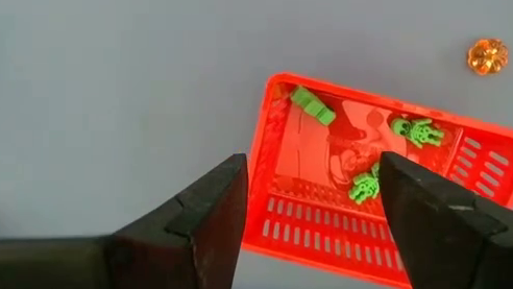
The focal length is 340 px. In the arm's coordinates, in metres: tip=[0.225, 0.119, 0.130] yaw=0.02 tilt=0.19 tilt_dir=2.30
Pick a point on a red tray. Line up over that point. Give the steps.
Red tray: at (293, 217)
Going straight down, the gripper lands at: (319, 108)
Gap right in the image ≈ -0.017 m
Gap up in the image ≈ -0.079 m
Image right, in the arm's axes = (cos(yaw), sin(yaw)) = (cos(0.02), sin(0.02)) = (1.000, 0.020)
Image up, in the arm's axes = (-sin(yaw), cos(yaw)) = (-0.020, 1.000)
Move = gap right · image right + gap up · image up = -0.017 · (1.000, 0.020) + (-0.079) · (-0.020, 1.000) = (-0.015, -0.079) m
Goal = tip + move = (0.225, 0.119) + (-0.015, -0.079) = (0.210, 0.040) m
Length of the move = √((-0.015)² + (-0.079)²) = 0.080 m
Already lined up (within 0.02 m)? 0.080 ≥ 0.02, so no
